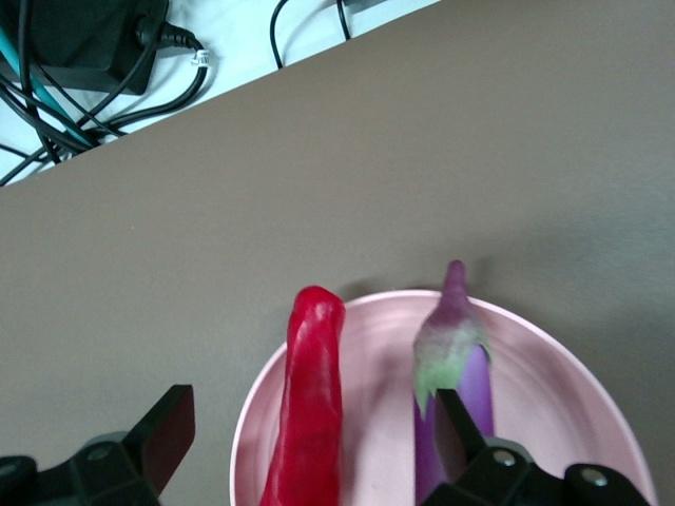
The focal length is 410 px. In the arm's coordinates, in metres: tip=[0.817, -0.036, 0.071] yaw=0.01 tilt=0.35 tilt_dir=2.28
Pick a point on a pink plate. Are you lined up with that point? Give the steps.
Pink plate: pixel (554, 408)
Where the gripper would land: (330, 402)
Gap right in the image: about 0.103 m
Gap up in the image: about -0.007 m
Image right, in the arm's axes = (cos(yaw), sin(yaw)) = (cos(0.01), sin(0.01)) = (1.000, 0.010)
Image up, in the arm's axes = (-sin(yaw), cos(yaw)) = (-0.010, 1.000)
Move = gap right * image right + gap up * image up = 0.103 * (1.000, 0.010) + (-0.007) * (-0.010, 1.000) = (0.103, -0.006) m
Goal = tip + move = (0.817, -0.036) + (0.103, -0.006) = (0.920, -0.042) m
Distance to move = sqrt(0.103^2 + (-0.006)^2) = 0.103 m
Lined up (within 0.02 m)? 0.103 >= 0.02, so no
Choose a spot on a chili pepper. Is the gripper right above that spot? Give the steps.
Chili pepper: pixel (303, 477)
Where the gripper would land: (330, 402)
Gap right in the image: about -0.012 m
Gap up in the image: about -0.032 m
Image right, in the arm's axes = (cos(yaw), sin(yaw)) = (cos(0.01), sin(0.01)) = (1.000, 0.010)
Image up, in the arm's axes = (-sin(yaw), cos(yaw)) = (-0.010, 1.000)
Move = gap right * image right + gap up * image up = -0.012 * (1.000, 0.010) + (-0.032) * (-0.010, 1.000) = (-0.012, -0.032) m
Goal = tip + move = (0.817, -0.036) + (-0.012, -0.032) = (0.805, -0.068) m
Distance to move = sqrt((-0.012)^2 + (-0.032)^2) = 0.034 m
Lined up (within 0.02 m)? 0.034 >= 0.02, so no
